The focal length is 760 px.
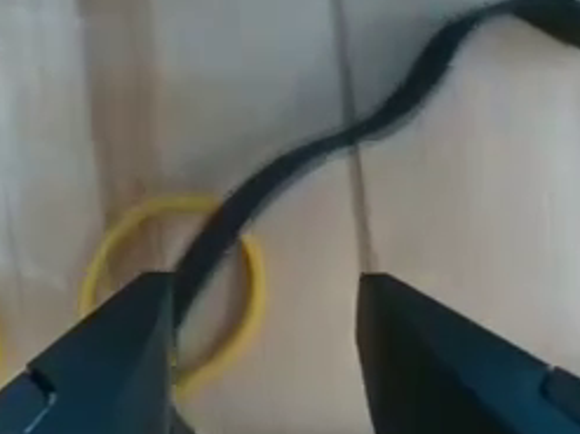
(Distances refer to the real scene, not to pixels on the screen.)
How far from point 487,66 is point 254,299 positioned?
5.8 centimetres

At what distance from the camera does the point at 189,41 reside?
128 millimetres

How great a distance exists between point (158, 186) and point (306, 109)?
0.03 m

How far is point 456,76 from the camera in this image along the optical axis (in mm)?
138

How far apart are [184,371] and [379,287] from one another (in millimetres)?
45

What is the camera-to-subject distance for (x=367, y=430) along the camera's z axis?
0.462 feet

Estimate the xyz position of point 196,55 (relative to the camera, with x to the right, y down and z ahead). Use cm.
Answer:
(-1.6, -2.8, 12.8)

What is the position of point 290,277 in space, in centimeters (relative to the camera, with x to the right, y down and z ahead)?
(0.0, 1.1, 13.5)

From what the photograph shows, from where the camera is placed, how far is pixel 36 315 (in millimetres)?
126

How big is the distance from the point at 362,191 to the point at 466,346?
5.5 centimetres

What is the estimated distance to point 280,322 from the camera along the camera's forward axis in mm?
136

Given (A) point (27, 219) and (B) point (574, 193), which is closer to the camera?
(A) point (27, 219)

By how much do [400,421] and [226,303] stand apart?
0.05m

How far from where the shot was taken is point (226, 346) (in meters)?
0.13

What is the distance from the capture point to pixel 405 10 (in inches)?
5.32

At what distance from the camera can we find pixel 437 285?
14.1 cm

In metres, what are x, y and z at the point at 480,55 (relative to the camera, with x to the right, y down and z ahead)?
(0.033, -0.029, 0.139)

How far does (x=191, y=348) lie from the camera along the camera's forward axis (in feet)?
0.43
